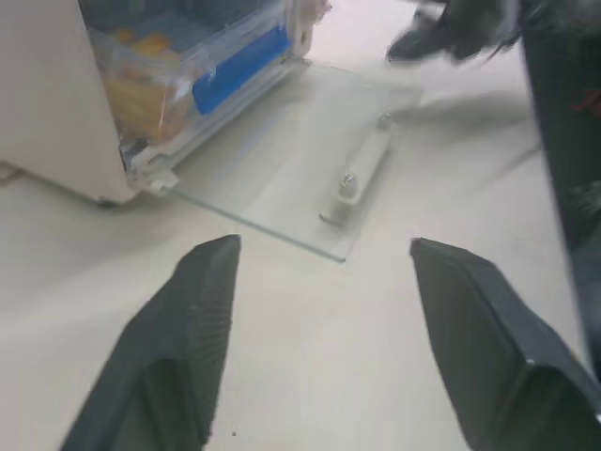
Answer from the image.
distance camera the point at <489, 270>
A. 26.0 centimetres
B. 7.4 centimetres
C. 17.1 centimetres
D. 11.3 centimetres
B

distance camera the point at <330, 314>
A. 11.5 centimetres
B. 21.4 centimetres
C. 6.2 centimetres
B

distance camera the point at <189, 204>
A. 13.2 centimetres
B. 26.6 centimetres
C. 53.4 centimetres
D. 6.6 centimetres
B

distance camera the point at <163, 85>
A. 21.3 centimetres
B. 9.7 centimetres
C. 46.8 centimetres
A

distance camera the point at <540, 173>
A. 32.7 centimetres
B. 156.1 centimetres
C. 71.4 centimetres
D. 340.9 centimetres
A

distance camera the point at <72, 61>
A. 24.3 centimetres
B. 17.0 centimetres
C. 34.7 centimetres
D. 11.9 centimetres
B

